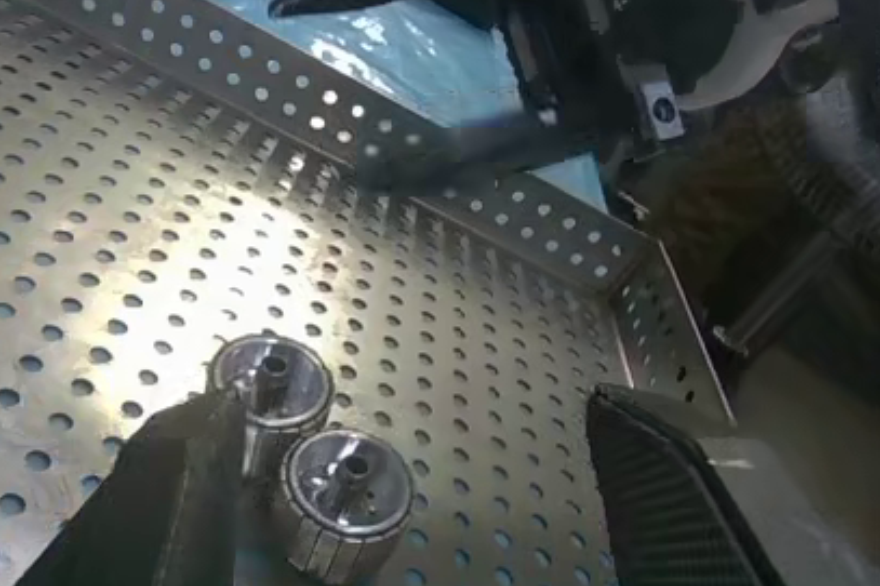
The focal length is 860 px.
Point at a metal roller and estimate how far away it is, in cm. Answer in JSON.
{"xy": [344, 498], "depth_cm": 21.3}
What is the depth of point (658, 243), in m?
0.41
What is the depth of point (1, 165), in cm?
28.3
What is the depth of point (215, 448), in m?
0.09
